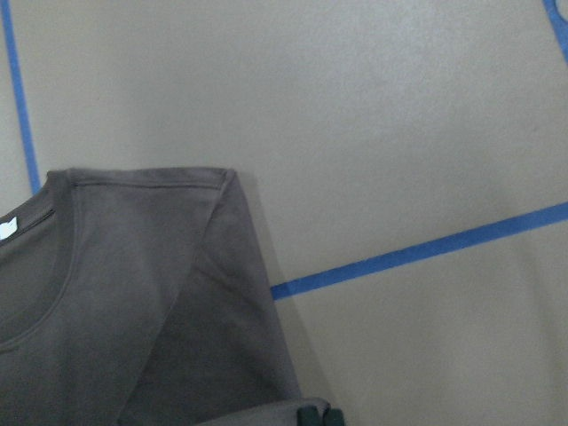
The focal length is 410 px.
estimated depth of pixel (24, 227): 0.340 meters
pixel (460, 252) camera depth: 0.257 meters
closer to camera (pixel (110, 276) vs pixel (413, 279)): pixel (413, 279)
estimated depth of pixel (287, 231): 0.285 meters
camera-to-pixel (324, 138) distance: 0.286 meters
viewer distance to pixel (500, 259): 0.251 meters
